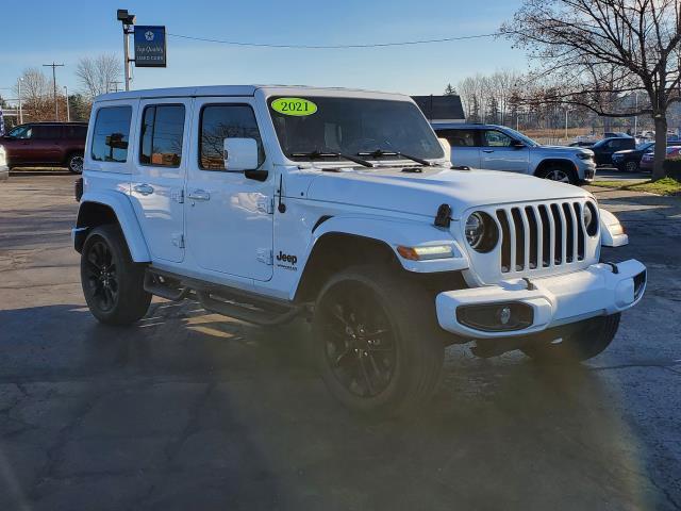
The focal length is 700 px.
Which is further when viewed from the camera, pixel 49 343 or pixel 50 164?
pixel 50 164

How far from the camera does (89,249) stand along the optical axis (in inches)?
247

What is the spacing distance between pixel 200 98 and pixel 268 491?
302cm

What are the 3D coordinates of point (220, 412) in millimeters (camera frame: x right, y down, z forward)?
(-714, 937, 4180)

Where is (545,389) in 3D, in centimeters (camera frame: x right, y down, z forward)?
(133, 87, 454)

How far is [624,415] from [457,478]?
51.9 inches

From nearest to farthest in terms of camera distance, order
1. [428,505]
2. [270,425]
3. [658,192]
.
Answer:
1. [428,505]
2. [270,425]
3. [658,192]

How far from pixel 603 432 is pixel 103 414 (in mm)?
2861

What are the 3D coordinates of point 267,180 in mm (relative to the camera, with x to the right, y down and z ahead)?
(-469, -482, 4504)

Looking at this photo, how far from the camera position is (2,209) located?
49.2ft

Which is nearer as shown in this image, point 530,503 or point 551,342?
point 530,503

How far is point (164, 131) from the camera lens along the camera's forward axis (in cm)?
546

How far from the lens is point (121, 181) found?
5836 millimetres

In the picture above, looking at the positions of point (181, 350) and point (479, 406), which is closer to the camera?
point (479, 406)

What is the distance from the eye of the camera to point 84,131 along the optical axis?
2584cm

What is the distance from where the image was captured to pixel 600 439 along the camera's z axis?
12.3 ft

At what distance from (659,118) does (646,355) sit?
18506 millimetres

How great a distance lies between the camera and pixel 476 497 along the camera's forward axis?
3162 millimetres

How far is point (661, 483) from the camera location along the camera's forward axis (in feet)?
10.7

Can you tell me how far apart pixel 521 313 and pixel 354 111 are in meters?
2.15

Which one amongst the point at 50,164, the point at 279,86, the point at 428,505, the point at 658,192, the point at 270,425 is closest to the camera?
the point at 428,505

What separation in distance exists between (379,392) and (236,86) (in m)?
2.37

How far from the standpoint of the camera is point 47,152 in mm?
25641
